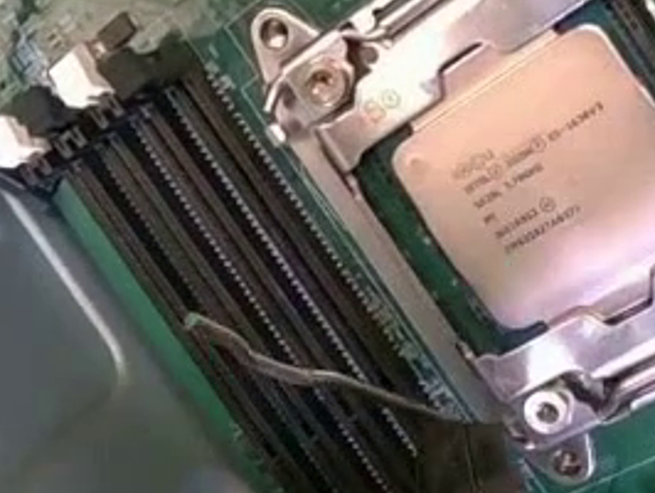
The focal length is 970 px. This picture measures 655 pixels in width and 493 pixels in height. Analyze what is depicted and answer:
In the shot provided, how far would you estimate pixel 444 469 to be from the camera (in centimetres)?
13.7

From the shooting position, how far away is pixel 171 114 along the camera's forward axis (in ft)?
0.61

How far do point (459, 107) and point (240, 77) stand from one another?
44mm

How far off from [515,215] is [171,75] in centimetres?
6.5

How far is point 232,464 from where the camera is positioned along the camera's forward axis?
209mm

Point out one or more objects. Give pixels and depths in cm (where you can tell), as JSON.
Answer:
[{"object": "cpu", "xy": [552, 176], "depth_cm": 15.6}, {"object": "thin wire", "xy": [316, 378]}]

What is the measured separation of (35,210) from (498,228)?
0.313 ft

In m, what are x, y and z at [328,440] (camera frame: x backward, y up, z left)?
(-0.193, -0.038, 0.000)

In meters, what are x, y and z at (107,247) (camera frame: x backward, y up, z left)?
(-0.201, 0.000, 0.045)

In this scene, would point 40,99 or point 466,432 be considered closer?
point 466,432

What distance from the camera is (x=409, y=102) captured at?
161 mm

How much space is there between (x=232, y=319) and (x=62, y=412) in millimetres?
36

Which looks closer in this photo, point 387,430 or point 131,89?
point 131,89

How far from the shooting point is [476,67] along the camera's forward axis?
6.15 inches

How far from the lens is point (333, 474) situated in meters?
0.20

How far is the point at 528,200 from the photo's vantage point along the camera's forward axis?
0.16 m

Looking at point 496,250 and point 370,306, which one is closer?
point 496,250

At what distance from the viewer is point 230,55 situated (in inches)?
7.06
